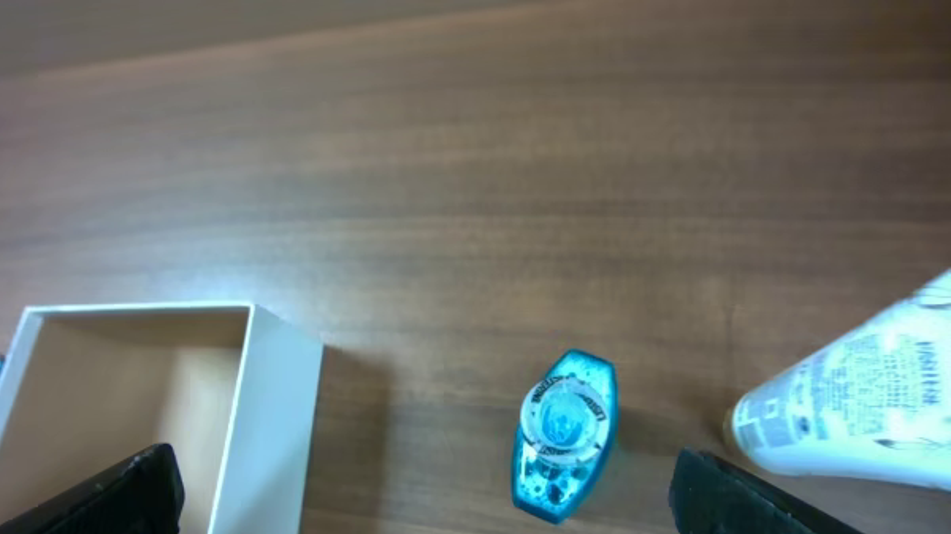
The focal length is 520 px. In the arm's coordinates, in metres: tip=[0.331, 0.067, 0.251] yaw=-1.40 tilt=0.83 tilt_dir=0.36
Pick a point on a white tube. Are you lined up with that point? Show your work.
White tube: pixel (847, 419)
Where the gripper would land, going straight down: (505, 484)
Offset right in the picture ≈ 0.132 m
Offset up in the picture ≈ 0.024 m
Picture right, in the arm's axes = (cos(yaw), sin(yaw)) = (cos(-1.40), sin(-1.40)) = (0.170, -0.985)
Picture up, in the arm's axes = (-sin(yaw), cos(yaw)) = (0.985, 0.170)
Move = offset right × picture right + offset up × picture up = 0.132 × (0.170, -0.985) + 0.024 × (0.985, 0.170) = (0.046, -0.126) m
New position = tip + move = (0.331, 0.067) + (0.046, -0.126) = (0.377, -0.059) m
Length of the move = √(0.046² + (-0.126)²) = 0.134 m
Lined up (within 0.02 m)? 0.134 ≥ 0.02, so no
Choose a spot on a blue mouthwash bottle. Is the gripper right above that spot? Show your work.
Blue mouthwash bottle: pixel (568, 406)
Where the gripper would land, going straight down: (505, 484)
Offset right in the picture ≈ 0.028 m
Offset up in the picture ≈ 0.026 m
Picture right, in the arm's axes = (cos(yaw), sin(yaw)) = (cos(-1.40), sin(-1.40)) = (0.170, -0.985)
Picture up, in the arm's axes = (-sin(yaw), cos(yaw)) = (0.985, 0.170)
Move = offset right × picture right + offset up × picture up = 0.028 × (0.170, -0.985) + 0.026 × (0.985, 0.170) = (0.030, -0.023) m
New position = tip + move = (0.331, 0.067) + (0.030, -0.023) = (0.361, 0.044) m
Length of the move = √(0.030² + (-0.023)²) = 0.038 m
Lined up (within 0.02 m)? 0.038 ≥ 0.02, so no
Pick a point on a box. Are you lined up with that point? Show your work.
Box: pixel (192, 374)
Where the gripper would land, going straight down: (505, 484)
Offset right in the picture ≈ -0.267 m
Offset up in the picture ≈ 0.085 m
Picture right, in the arm's axes = (cos(yaw), sin(yaw)) = (cos(-1.40), sin(-1.40)) = (0.170, -0.985)
Picture up, in the arm's axes = (-sin(yaw), cos(yaw)) = (0.985, 0.170)
Move = offset right × picture right + offset up × picture up = -0.267 × (0.170, -0.985) + 0.085 × (0.985, 0.170) = (0.038, 0.277) m
New position = tip + move = (0.331, 0.067) + (0.038, 0.277) = (0.369, 0.344) m
Length of the move = √(0.038² + 0.277²) = 0.280 m
Lined up (within 0.02 m)? 0.280 ≥ 0.02, so no
